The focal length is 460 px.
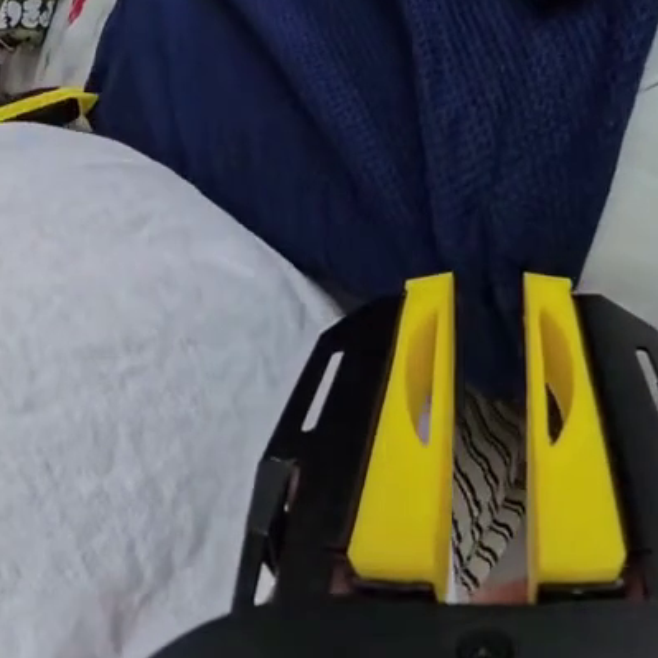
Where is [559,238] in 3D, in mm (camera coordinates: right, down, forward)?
(98, -39, 178)

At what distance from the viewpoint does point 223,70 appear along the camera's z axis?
32.1 cm

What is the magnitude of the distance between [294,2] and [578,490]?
0.315 metres

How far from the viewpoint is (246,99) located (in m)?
0.302

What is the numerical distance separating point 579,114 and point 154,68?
40.0 cm

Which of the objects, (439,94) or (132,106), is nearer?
(439,94)

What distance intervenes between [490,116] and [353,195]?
0.092 metres

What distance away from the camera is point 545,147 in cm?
17.1

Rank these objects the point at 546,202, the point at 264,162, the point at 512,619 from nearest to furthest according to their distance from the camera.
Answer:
the point at 512,619
the point at 546,202
the point at 264,162

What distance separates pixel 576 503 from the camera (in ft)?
0.200

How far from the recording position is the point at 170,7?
380 mm

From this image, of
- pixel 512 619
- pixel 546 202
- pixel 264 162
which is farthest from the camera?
pixel 264 162

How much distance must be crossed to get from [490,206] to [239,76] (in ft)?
0.716

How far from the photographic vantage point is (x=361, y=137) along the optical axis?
0.767ft

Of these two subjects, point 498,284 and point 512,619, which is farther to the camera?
point 498,284

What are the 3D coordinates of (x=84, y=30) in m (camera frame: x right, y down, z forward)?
(-0.408, -0.431, 0.595)

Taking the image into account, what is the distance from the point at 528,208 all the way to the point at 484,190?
0.023m

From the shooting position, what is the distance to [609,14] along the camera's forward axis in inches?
5.46

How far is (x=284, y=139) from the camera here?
0.281 metres

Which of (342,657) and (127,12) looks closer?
(342,657)

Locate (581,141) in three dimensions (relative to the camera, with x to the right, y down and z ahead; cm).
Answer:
(10.1, -7.8, 16.0)

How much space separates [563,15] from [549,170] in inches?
2.81

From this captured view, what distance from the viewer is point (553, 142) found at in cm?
16.8
